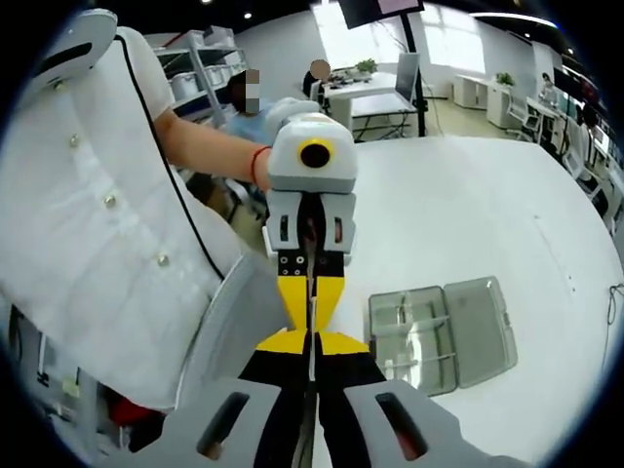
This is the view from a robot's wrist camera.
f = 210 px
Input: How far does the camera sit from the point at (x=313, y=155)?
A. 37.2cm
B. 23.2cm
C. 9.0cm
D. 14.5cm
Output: D
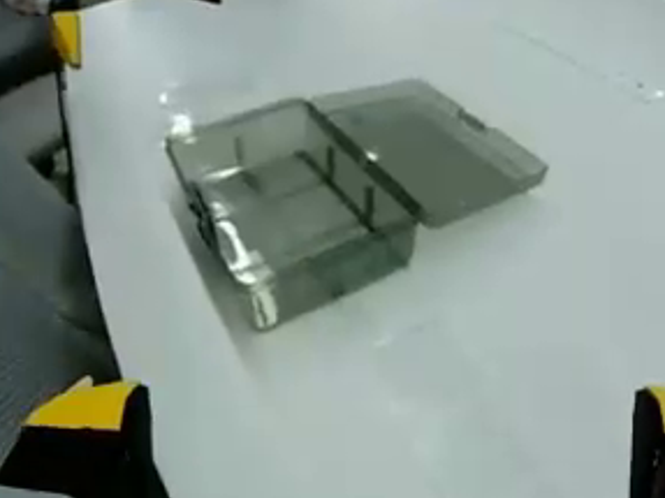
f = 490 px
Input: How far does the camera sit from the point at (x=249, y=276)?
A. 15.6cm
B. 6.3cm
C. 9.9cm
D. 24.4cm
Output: D
